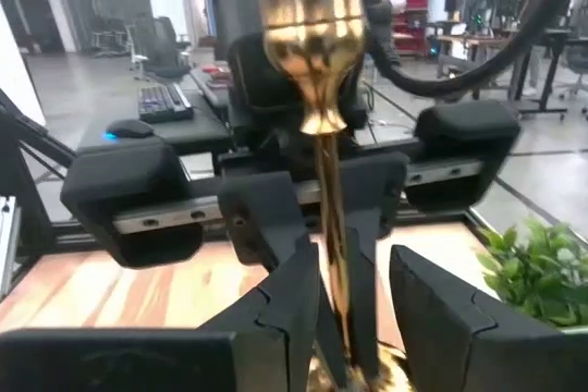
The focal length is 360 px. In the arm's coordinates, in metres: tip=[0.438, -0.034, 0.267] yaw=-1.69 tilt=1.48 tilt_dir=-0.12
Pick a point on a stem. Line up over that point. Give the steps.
Stem: pixel (331, 251)
Going straight down, the gripper lands at: (356, 257)
Gap right in the image: about -0.007 m
Gap up in the image: about 0.010 m
Image right, in the arm's axes = (cos(yaw), sin(yaw)) = (cos(-1.69), sin(-1.69)) = (-0.119, -0.993)
Image up, in the arm's axes = (-sin(yaw), cos(yaw)) = (0.993, -0.119)
Move = gap right * image right + gap up * image up = -0.007 * (-0.119, -0.993) + 0.010 * (0.993, -0.119) = (0.011, 0.006) m
Goal = tip + move = (0.438, -0.034) + (0.011, 0.006) = (0.449, -0.028) m
Distance to move = sqrt(0.011^2 + 0.006^2) = 0.013 m
Lined up before moving (within 0.02 m)? 0.013 < 0.02, so yes
